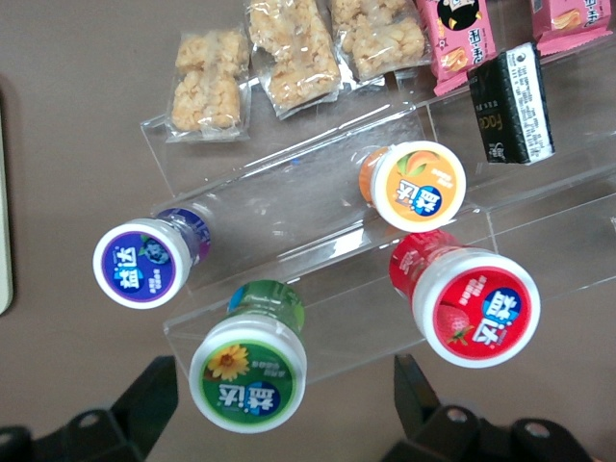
**Question:** The point at (298, 38) to the point at (380, 304), how far?
A: 0.28 m B: 0.56 m C: 0.14 m D: 0.07 m
**Answer:** A

**Question:** The point at (285, 123) to the point at (30, 293), how far?
A: 0.68 m B: 0.34 m C: 0.24 m D: 0.48 m
**Answer:** B

**Question:** The point at (527, 243) to the point at (91, 165), how far?
A: 1.46 m B: 0.83 m C: 0.47 m D: 2.56 m
**Answer:** C

**Question:** For this image, is the camera closer to the point at (380, 304) or not, when compared with the point at (298, 38)?
A: Yes B: No
**Answer:** B

